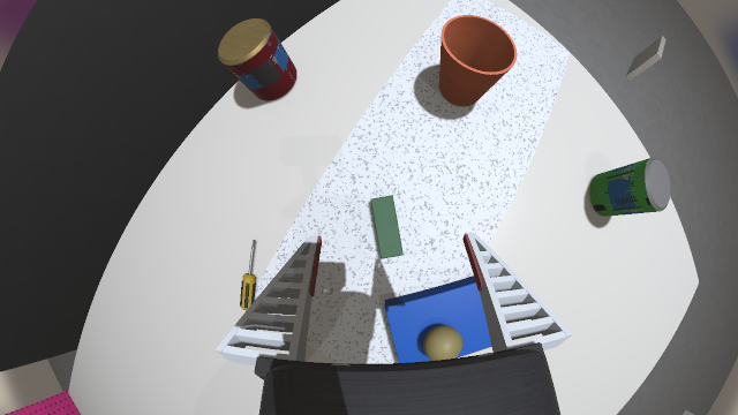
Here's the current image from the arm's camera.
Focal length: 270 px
> So is the can at pixel (257, 59) left of the fingers, or right of them?
1. right
2. left
2. left
> How close are the fingertips to the box at pixel (434, 311), distance-wise?
1. 0.21 m
2. 0.40 m
1. 0.21 m
> How much left-right adjustment before the fingers are lined up with the cup?
1. left: 0.13 m
2. right: 0.13 m
2. right: 0.13 m
> In the direction the gripper is pointing, how far off is the can at pixel (257, 59)?
1. 0.49 m
2. 0.11 m
3. 0.23 m
3. 0.23 m
> Ignoring left-right and up-down, how far ahead of the fingers along the approach axis is the can at pixel (631, 189)?
1. 0.10 m
2. 0.05 m
1. 0.10 m
